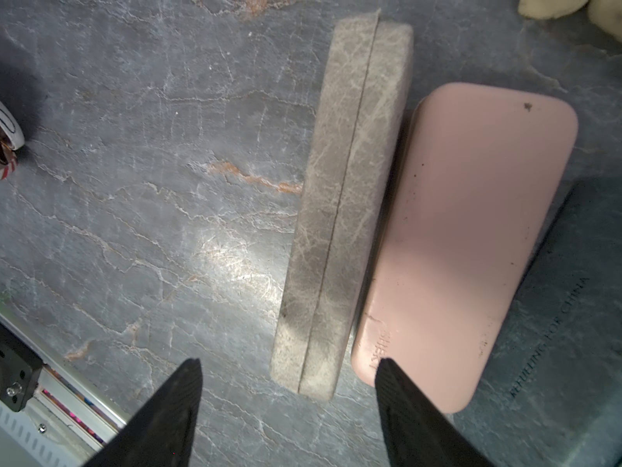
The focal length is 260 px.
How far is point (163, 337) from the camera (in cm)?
22.6
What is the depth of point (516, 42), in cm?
14.1
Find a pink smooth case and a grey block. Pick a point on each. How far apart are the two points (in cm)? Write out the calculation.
Pink smooth case: at (492, 138), depth ≈ 12.3 cm
Grey block: at (388, 73), depth ≈ 9.9 cm
Offset in the image plane ≈ 6.0 cm
Depth offset = 12.3 − 9.9 = 2.4 cm
Total distance = √(offset in the image plane² + depth offset²) = √(6.0² + 2.4²) = 6.5 cm
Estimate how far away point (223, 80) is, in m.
0.181
